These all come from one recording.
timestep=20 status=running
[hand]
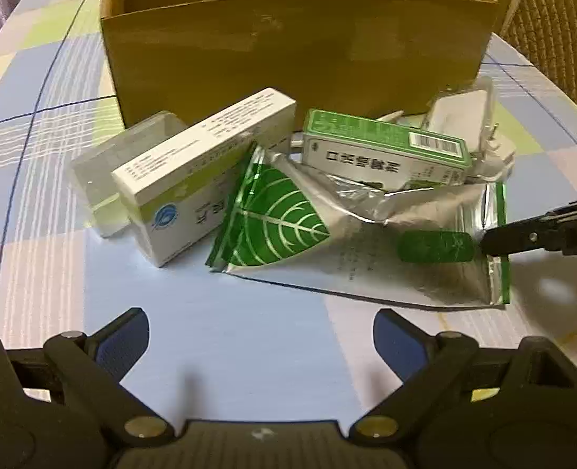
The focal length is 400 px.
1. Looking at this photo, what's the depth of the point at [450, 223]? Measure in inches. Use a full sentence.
The point at [450, 223] is at a depth of 8.8 inches.
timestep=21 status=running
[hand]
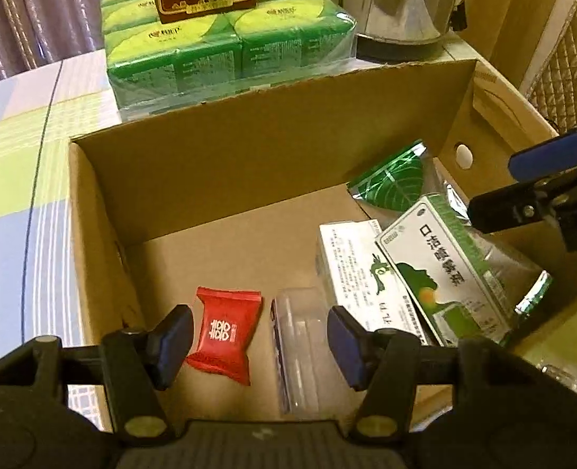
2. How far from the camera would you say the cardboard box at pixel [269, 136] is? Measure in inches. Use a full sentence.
The z-distance from the camera to the cardboard box at pixel [269, 136] is 11.0 inches.
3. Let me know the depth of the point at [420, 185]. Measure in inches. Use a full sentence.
Relative to the camera, the point at [420, 185] sits at a depth of 12.5 inches.
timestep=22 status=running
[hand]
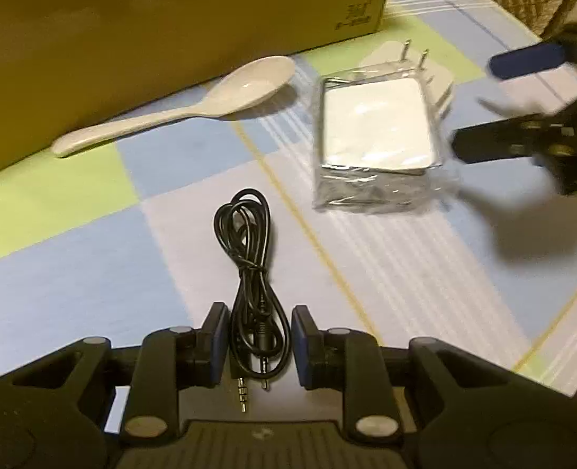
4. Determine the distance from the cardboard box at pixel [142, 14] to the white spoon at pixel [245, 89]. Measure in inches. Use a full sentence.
The straight-line distance between the cardboard box at pixel [142, 14] and the white spoon at pixel [245, 89] is 3.1 inches.
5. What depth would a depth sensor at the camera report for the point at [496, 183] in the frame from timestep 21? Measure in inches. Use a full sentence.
The camera sees the point at [496, 183] in the frame from timestep 21 at a depth of 12.9 inches.
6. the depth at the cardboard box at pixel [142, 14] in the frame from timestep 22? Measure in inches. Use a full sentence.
The camera sees the cardboard box at pixel [142, 14] in the frame from timestep 22 at a depth of 6.7 inches.
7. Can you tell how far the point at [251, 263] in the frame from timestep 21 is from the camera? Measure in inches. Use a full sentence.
The camera sees the point at [251, 263] in the frame from timestep 21 at a depth of 12.6 inches.
